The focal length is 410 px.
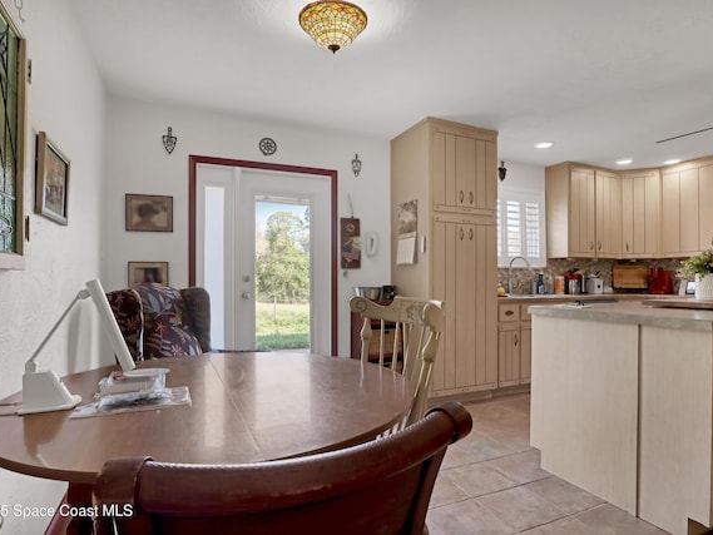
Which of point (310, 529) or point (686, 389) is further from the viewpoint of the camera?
point (686, 389)

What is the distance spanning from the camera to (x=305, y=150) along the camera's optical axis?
143 inches

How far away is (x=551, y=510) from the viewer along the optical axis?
1.95m

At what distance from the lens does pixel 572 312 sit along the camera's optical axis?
2194mm

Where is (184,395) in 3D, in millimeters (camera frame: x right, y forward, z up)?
(-474, 1129, -353)

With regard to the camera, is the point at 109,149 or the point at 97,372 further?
the point at 109,149

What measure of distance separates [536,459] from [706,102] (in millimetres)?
2902

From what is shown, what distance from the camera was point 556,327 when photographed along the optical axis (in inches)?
90.4

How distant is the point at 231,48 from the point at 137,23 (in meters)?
0.48

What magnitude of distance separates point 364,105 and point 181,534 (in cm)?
319

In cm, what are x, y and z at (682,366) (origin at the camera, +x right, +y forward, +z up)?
(140, 172, -43)

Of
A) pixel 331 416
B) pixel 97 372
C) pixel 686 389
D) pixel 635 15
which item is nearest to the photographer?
pixel 331 416

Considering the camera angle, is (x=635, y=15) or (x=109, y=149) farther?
(x=109, y=149)

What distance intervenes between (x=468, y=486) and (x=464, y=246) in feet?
6.62

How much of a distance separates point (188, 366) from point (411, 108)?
259 cm

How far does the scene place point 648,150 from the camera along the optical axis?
4181 millimetres

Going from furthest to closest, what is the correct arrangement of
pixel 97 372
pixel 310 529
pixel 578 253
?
1. pixel 578 253
2. pixel 97 372
3. pixel 310 529

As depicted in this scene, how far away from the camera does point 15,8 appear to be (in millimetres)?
1328

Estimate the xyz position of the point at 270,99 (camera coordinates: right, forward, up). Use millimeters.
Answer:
(-646, 3049, 1259)

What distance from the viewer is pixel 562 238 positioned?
15.3ft

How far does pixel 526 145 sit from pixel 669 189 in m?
2.08

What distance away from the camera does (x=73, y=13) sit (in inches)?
80.2

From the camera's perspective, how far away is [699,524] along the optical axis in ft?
5.59
